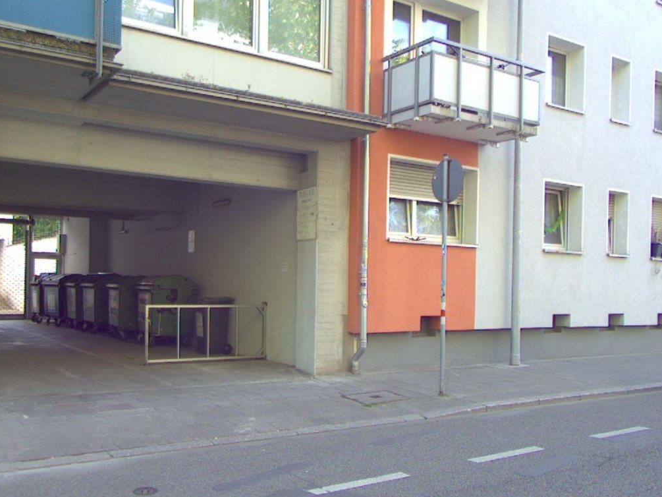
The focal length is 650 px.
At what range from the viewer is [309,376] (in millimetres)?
9811

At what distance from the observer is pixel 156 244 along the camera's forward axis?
1536 cm

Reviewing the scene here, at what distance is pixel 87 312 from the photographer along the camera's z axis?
15.6m

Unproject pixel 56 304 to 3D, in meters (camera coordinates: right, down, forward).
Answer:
(-7.64, 1.48, 17.17)

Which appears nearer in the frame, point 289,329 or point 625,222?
point 289,329

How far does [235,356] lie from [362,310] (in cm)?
234

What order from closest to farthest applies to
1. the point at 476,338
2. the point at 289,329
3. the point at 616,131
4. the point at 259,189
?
1. the point at 289,329
2. the point at 259,189
3. the point at 476,338
4. the point at 616,131

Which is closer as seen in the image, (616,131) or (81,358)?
(81,358)

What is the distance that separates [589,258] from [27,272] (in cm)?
1624

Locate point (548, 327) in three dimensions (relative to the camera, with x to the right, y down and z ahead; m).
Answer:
(4.32, 1.54, 13.73)

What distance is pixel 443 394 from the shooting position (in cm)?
887

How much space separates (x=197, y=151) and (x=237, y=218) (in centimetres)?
288

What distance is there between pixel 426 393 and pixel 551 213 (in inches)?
272

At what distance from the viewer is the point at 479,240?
12.2m

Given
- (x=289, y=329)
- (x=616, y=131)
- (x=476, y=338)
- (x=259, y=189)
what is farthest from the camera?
(x=616, y=131)

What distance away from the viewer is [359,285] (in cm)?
1027

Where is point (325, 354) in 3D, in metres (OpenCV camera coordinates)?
(-0.10, 1.60, 10.19)

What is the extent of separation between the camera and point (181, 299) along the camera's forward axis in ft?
42.9

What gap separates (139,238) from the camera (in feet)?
53.4

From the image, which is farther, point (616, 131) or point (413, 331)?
point (616, 131)

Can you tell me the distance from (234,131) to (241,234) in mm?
3211

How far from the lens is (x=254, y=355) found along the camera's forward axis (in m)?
11.2

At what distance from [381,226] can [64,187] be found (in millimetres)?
6556
